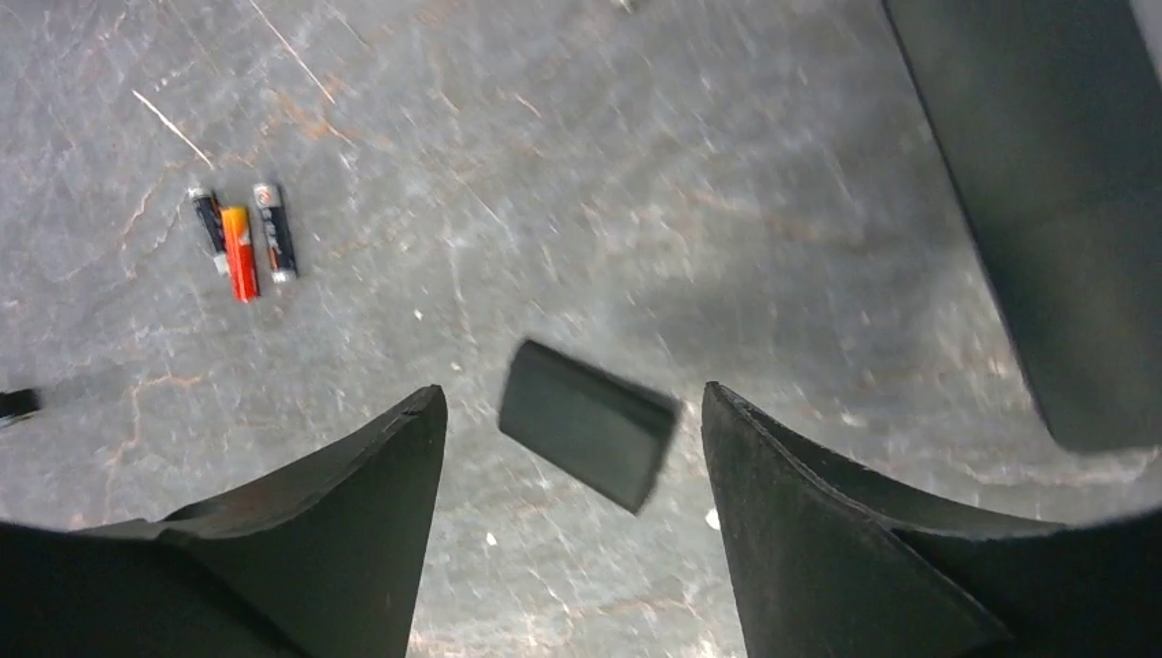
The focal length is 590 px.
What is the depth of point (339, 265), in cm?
25.4
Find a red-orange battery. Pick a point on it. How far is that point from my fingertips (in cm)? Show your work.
Where the fingertips would meet: pixel (572, 399), depth ≈ 14.9 cm
Red-orange battery: pixel (236, 226), depth ≈ 27.0 cm
Ahead = object depth − fingertip depth = 27.0 − 14.9 = 12.1 cm
Right of the fingertips ≈ -15.6 cm
Down from the fingertips ≈ -6.5 cm
Total distance = √(ahead² + right² + down²) = √(12.1² + (-15.6)² + (-6.5)²) = 20.8 cm
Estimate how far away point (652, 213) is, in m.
0.184
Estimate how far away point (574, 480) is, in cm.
21.8
